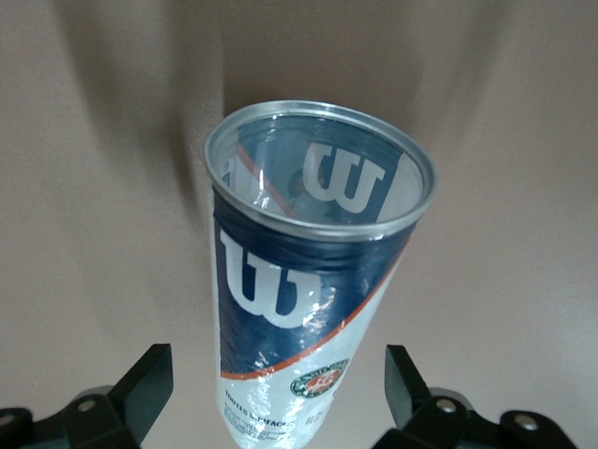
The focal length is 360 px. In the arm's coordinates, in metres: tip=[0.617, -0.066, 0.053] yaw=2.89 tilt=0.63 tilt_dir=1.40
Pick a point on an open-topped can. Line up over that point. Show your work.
Open-topped can: at (308, 282)
Going straight down, the gripper lands at: (279, 365)
Offset right in the picture ≈ 0.013 m
Offset up in the picture ≈ 0.076 m
Picture right, in the arm's axes = (cos(yaw), sin(yaw)) = (cos(2.89), sin(2.89)) = (-0.969, 0.249)
Picture up, in the arm's axes = (-sin(yaw), cos(yaw)) = (-0.249, -0.969)
Move = offset right * picture right + offset up * picture up = 0.013 * (-0.969, 0.249) + 0.076 * (-0.249, -0.969) = (-0.032, -0.070) m
Goal = tip + move = (0.617, -0.066) + (-0.032, -0.070) = (0.585, -0.136) m
Length of the move = sqrt((-0.032)^2 + (-0.070)^2) = 0.077 m
Already lined up (within 0.02 m)? 0.077 >= 0.02, so no
